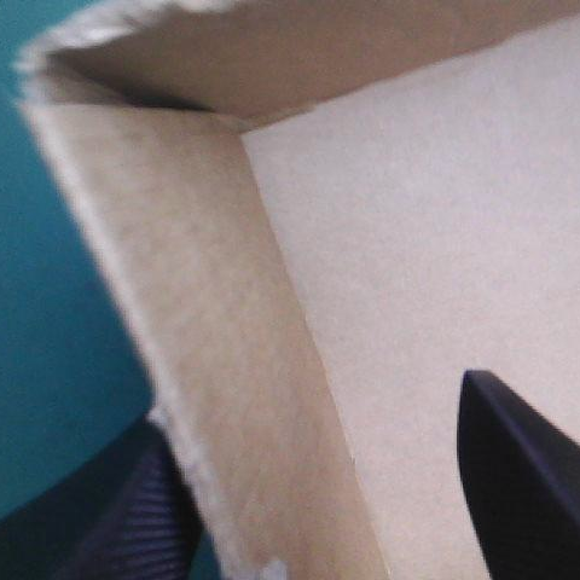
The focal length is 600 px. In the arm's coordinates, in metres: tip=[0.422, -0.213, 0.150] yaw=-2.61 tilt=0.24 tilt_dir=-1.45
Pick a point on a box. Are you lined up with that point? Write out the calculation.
Box: at (344, 202)
Spot straight below the gripper: (314, 331)
Offset right in the picture ~ 0.011 m
Offset up in the picture ~ 0.040 m
Picture right, in the arm's axes = (cos(yaw), sin(yaw)) = (cos(-2.61), sin(-2.61)) = (-0.862, -0.507)
Picture up, in the arm's axes = (-sin(yaw), cos(yaw)) = (0.507, -0.862)
Move = offset right * picture right + offset up * picture up = 0.011 * (-0.862, -0.507) + 0.040 * (0.507, -0.862) = (0.011, -0.040) m
New position = tip + move = (0.422, -0.213) + (0.011, -0.040) = (0.433, -0.253) m
Length of the move = sqrt(0.011**2 + (-0.040)**2) = 0.041 m
Lined up (within 0.02 m)? 0.041 >= 0.02, so no
